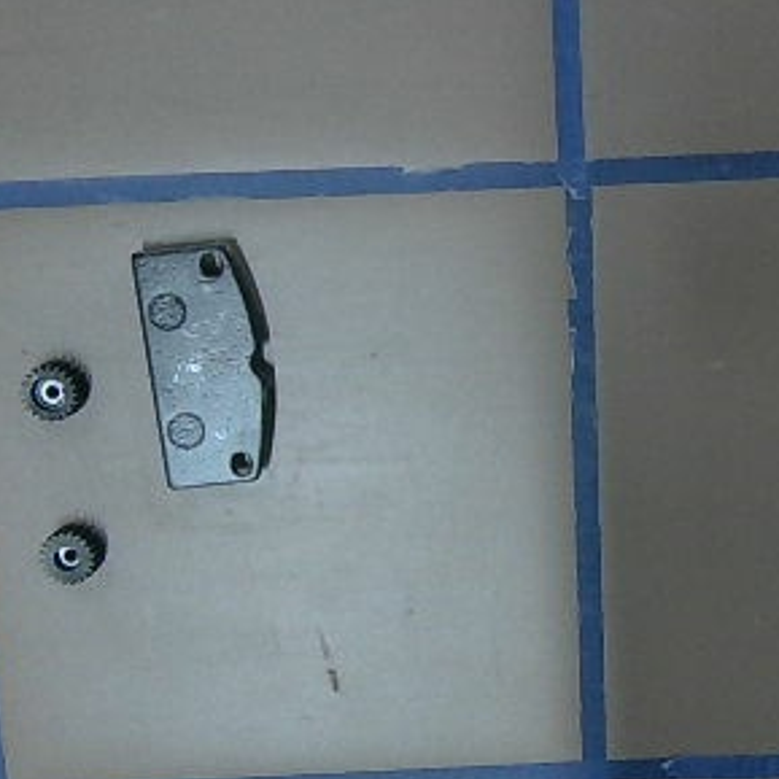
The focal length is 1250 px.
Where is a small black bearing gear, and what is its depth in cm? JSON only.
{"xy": [57, 389], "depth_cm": 46.7}
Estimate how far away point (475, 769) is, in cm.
50.6
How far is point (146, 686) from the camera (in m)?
0.496
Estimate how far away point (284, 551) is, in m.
0.487
